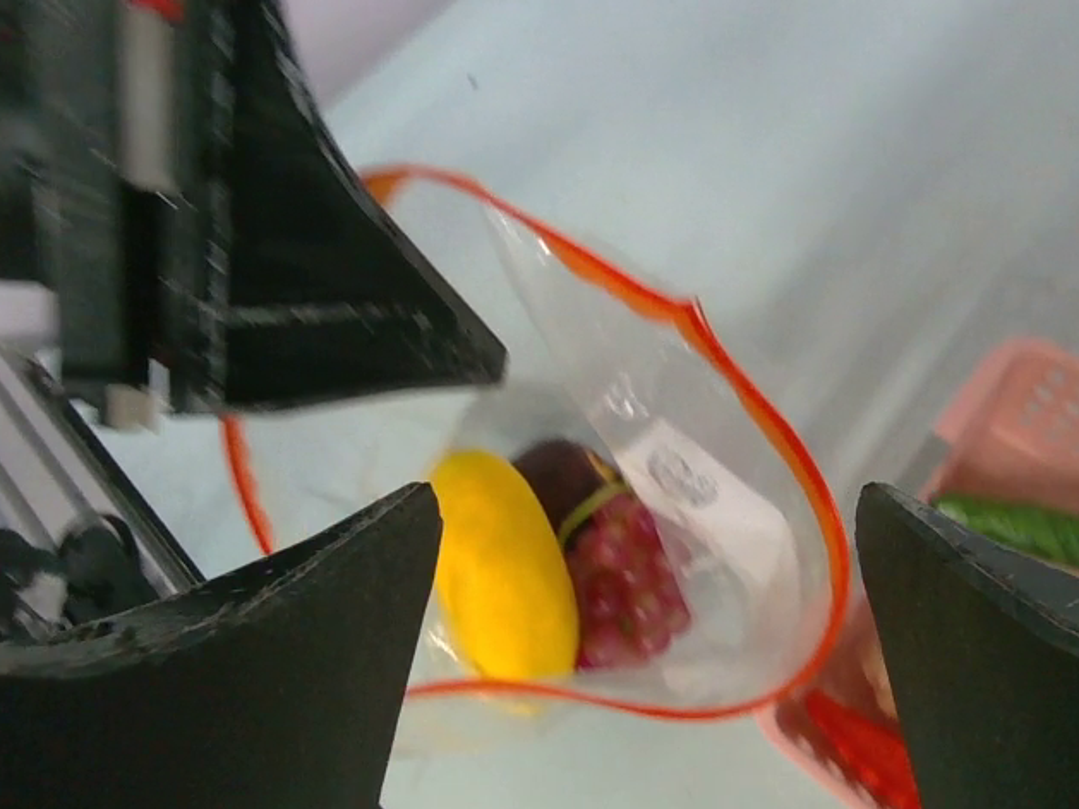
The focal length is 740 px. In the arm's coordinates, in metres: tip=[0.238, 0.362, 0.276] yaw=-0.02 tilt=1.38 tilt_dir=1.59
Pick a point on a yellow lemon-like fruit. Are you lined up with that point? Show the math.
Yellow lemon-like fruit: at (505, 583)
Where the gripper would land if lowered straight down: (753, 681)
Offset right in the picture ~ -0.082 m
Offset up in the picture ~ 0.019 m
Picture right, in the arm's axes = (cos(yaw), sin(yaw)) = (cos(-0.02), sin(-0.02)) = (1.000, -0.020)
Picture up, in the arm's axes = (-sin(yaw), cos(yaw)) = (0.020, 1.000)
Move = offset right * picture right + offset up * picture up = -0.082 * (1.000, -0.020) + 0.019 * (0.020, 1.000) = (-0.082, 0.021) m
Target = tip + move = (0.238, 0.362) + (-0.082, 0.021) = (0.156, 0.383) m
Length of the move = sqrt((-0.082)**2 + 0.021**2) = 0.085 m
Lined up (within 0.02 m)? 0.085 >= 0.02, so no
